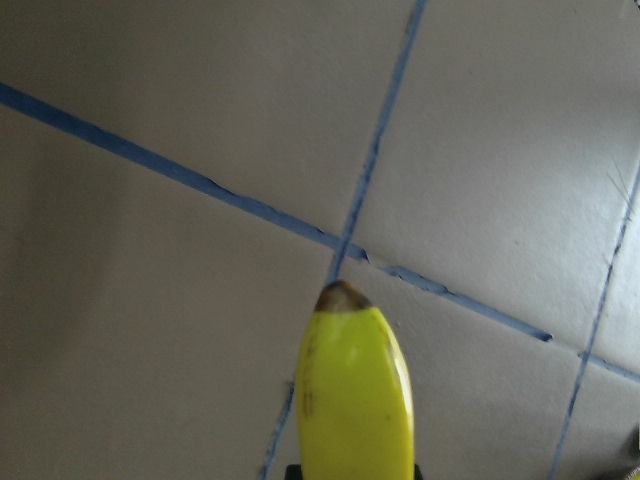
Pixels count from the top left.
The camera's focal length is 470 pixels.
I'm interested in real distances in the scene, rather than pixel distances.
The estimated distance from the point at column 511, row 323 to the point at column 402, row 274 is 17 cm.
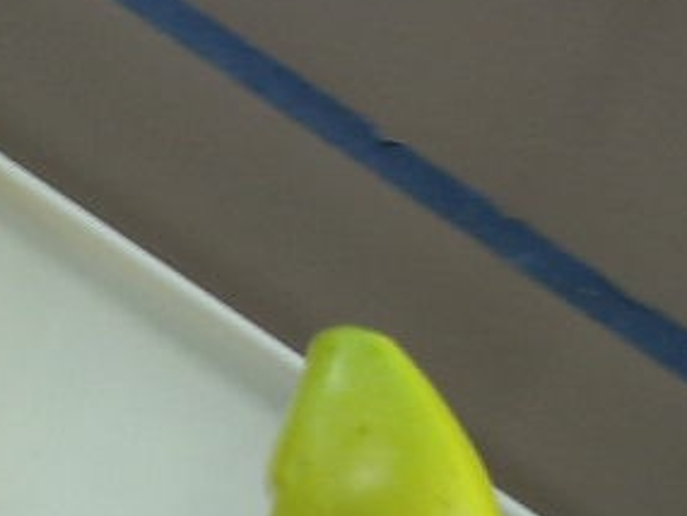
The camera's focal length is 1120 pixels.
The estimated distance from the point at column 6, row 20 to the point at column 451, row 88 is 11 cm.
